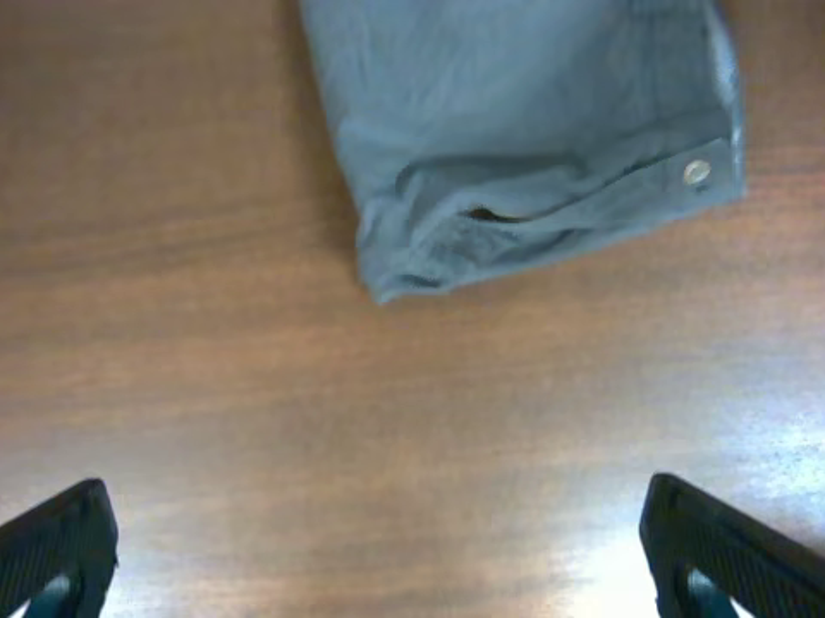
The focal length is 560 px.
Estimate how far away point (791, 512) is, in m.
0.392
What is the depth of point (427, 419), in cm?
39.4
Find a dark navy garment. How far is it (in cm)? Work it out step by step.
Location: (537, 114)
Edge pixels: (337, 154), (735, 66)
Apparent span = √((735 − 337)² + (154 − 66)²) = 408 px
Physical span ≈ 26.7 cm
Distance = focal length × physical span / apparent span = 560 × 26.7 / 408 = 36.6 cm
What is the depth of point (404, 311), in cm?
39.6
